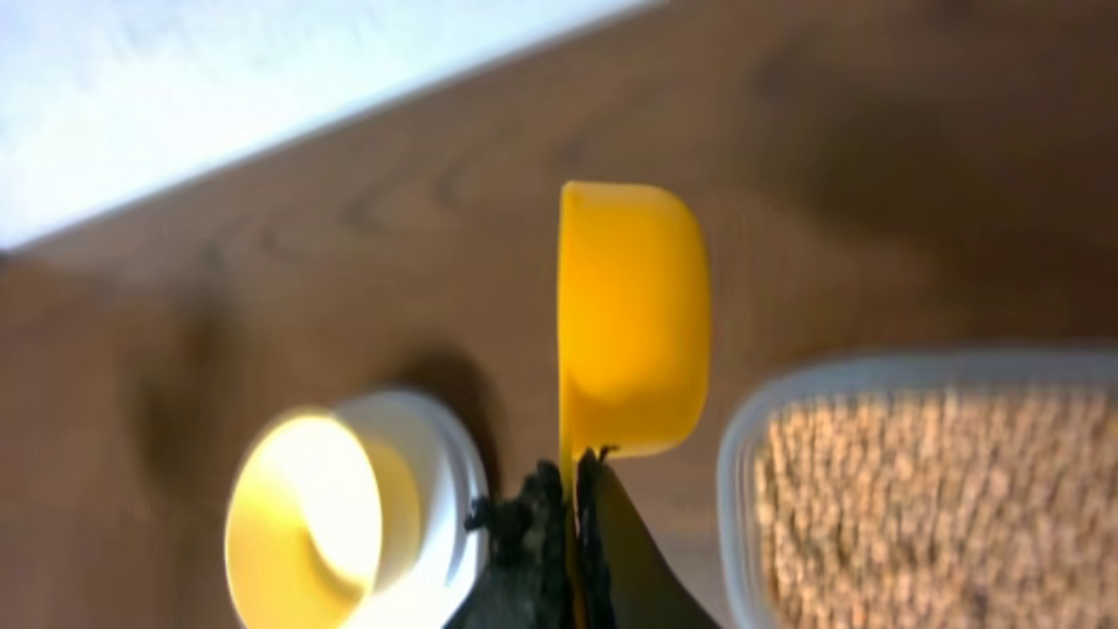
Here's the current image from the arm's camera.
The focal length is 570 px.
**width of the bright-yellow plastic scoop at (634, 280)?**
2.9 cm

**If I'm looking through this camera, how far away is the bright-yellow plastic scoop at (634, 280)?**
10.2 cm

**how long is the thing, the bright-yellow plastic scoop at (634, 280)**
5.3 cm

